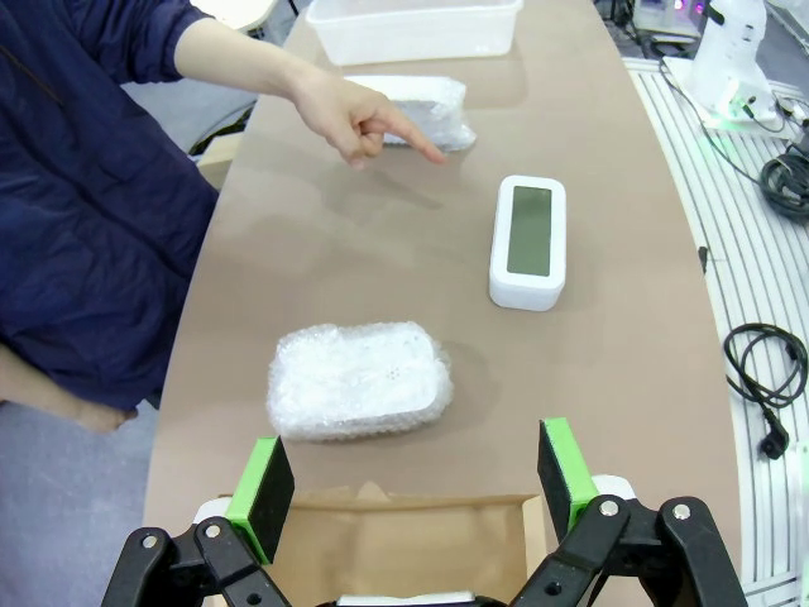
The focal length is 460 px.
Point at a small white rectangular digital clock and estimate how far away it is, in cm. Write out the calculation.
Position in the image: (529, 259)
Edge pixels: (493, 240), (565, 246)
Span in pixels = √((565 - 493)² + (246 - 240)²) = 72 px
Physical span ≈ 7.0 cm
Depth = focal length × physical span / span in pixels = 460 × 7.0 / 72 = 44.7 cm
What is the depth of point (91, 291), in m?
0.47
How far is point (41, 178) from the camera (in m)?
0.38
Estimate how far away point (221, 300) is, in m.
0.50
